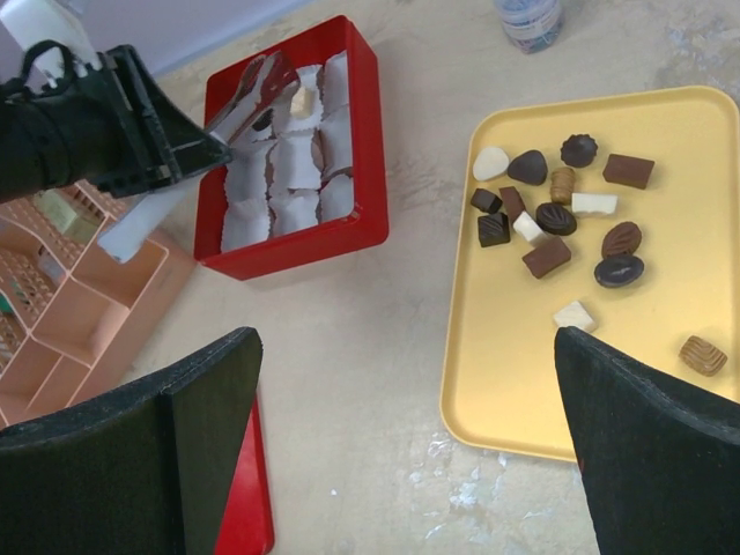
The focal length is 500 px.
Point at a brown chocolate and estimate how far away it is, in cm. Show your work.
Pixel: (621, 242)
Edges: (604, 241), (642, 236)
Span in pixels = sqrt((642 - 604)^2 + (241 - 236)^2) = 38 px
Actual span ≈ 2.8 cm
Depth = focal length * actual span / span in pixels = 500 * 2.8 / 38 = 36.8 cm
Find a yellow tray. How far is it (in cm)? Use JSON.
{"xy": [673, 126], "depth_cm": 41.5}
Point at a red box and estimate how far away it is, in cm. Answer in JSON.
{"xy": [356, 231], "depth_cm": 47.5}
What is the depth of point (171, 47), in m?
0.75
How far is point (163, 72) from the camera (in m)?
0.78
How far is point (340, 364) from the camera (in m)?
0.49
